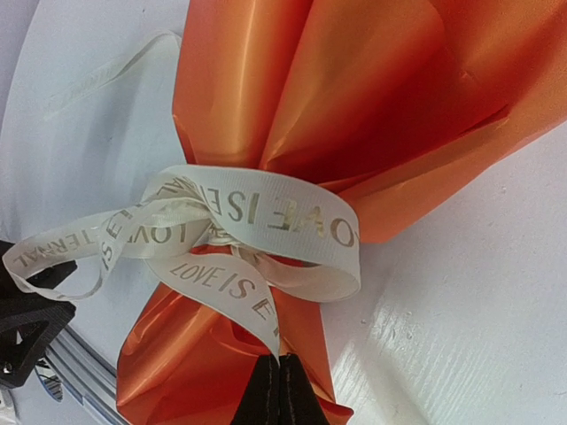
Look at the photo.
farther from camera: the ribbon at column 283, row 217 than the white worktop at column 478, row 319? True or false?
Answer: false
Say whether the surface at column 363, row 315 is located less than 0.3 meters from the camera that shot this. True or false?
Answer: true
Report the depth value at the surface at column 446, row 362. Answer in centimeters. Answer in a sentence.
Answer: The surface at column 446, row 362 is at a depth of 13.9 centimeters.
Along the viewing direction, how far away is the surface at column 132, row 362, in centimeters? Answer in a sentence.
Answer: From the lens, the surface at column 132, row 362 is about 14.0 centimeters away.
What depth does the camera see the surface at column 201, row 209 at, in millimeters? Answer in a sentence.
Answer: The estimated depth of the surface at column 201, row 209 from the camera is 116 millimeters.
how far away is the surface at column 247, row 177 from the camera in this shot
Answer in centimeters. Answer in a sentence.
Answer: The distance from the camera to the surface at column 247, row 177 is 8.8 centimeters.
